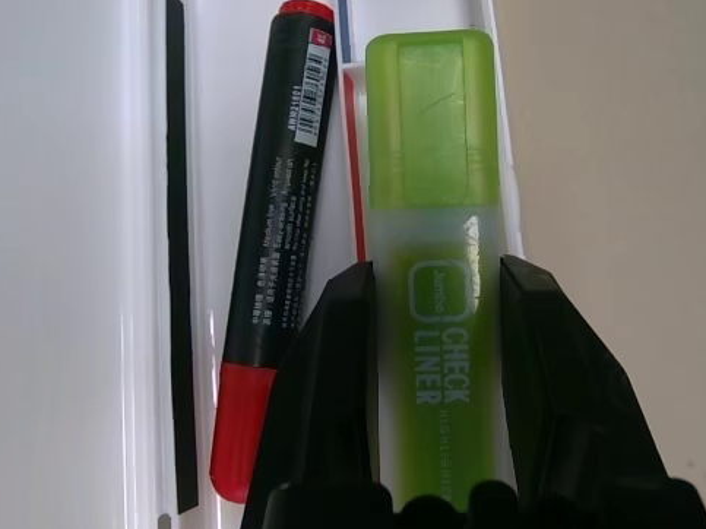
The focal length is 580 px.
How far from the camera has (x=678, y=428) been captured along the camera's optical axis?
5.18 inches

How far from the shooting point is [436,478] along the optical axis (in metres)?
0.106

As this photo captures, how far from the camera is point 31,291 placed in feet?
0.426

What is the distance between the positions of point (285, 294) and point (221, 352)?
0.98 inches

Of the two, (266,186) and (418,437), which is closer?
(418,437)

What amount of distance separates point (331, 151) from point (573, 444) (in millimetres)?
102

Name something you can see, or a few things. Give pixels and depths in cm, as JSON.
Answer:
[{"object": "red-capped marker", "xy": [271, 241], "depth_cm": 14.1}, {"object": "lime-green highlighter", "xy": [431, 152], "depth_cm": 10.6}]

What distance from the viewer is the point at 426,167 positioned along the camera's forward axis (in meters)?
0.106

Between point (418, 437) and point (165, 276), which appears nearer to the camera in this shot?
point (418, 437)

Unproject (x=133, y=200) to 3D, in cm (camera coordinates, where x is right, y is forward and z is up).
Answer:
(-5.6, 15.1, 1.6)

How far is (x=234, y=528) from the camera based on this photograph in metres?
0.143

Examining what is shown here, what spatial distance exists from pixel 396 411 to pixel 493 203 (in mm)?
43

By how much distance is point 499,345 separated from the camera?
107 millimetres

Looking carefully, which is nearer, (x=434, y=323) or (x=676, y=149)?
(x=434, y=323)

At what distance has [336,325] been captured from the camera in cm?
9.4

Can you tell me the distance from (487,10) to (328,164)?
0.059 m

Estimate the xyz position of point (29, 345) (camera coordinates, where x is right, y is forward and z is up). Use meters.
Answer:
(-0.069, 0.128, -0.017)

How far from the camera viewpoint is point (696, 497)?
0.060 metres
